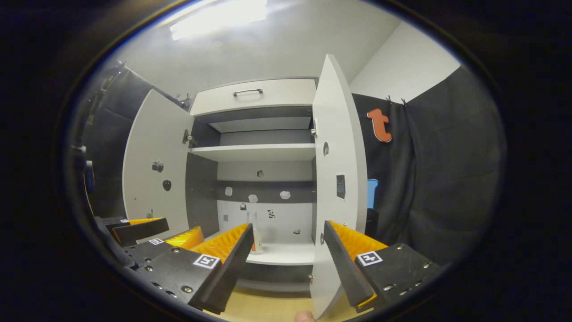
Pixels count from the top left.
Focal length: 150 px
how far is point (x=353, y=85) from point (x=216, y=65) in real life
183.6 centimetres

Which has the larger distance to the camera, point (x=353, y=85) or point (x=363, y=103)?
Point (x=353, y=85)

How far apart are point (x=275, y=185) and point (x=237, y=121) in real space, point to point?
40.0 centimetres

